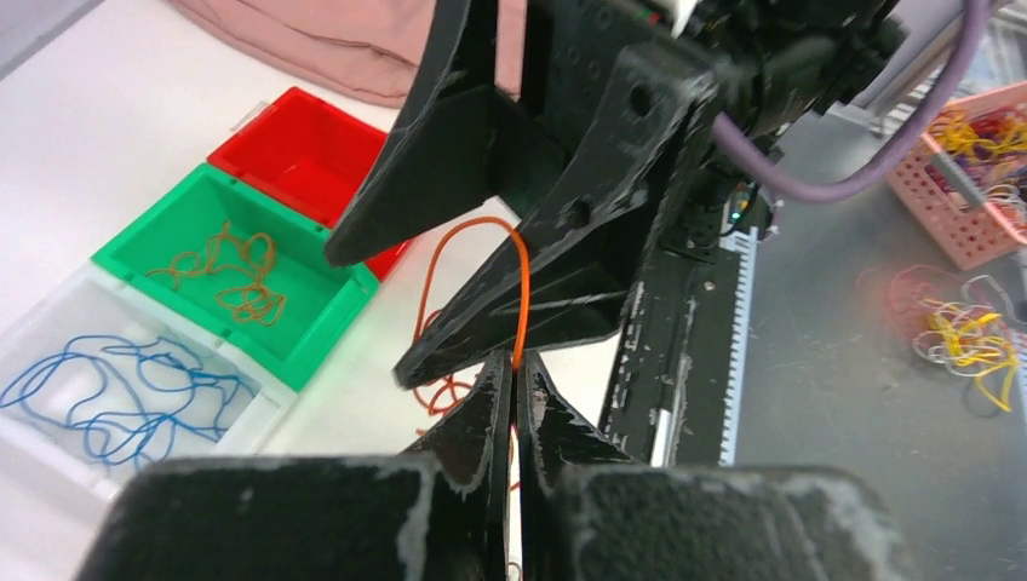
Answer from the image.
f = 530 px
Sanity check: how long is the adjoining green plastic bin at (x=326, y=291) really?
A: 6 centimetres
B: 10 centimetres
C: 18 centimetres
C
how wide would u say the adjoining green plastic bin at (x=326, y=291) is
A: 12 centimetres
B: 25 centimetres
A
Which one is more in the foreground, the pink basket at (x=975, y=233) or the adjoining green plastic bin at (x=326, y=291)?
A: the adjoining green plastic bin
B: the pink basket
A
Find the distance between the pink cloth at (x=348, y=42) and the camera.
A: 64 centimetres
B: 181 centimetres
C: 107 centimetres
A
